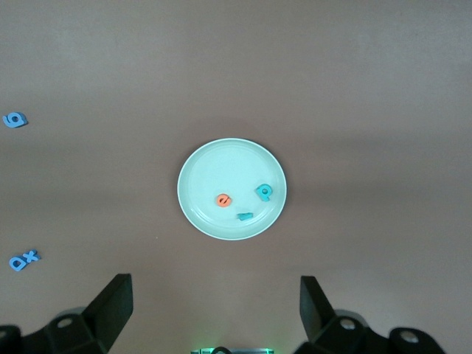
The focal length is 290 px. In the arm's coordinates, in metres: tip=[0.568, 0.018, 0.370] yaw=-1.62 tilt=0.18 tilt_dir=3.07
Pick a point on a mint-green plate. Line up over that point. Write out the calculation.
Mint-green plate: at (231, 166)
Spot straight below the gripper: (230, 152)
Error right in the image ≈ 0.002 m
Error up in the image ≈ -0.027 m
Image right, in the arm's axes = (cos(yaw), sin(yaw)) = (cos(-1.62), sin(-1.62)) = (-0.049, -0.999)
Image up, in the arm's axes = (-sin(yaw), cos(yaw)) = (0.999, -0.049)
Move = error right × image right + error up × image up = 0.002 × (-0.049, -0.999) + (-0.027) × (0.999, -0.049) = (-0.027, -0.001) m
Goal = tip + move = (0.568, 0.018) + (-0.027, -0.001) = (0.541, 0.017) m
Distance to move = √((-0.027)² + (-0.001)²) = 0.027 m
Lined up to begin with (within 0.02 m)? 0.027 ≥ 0.02, so no
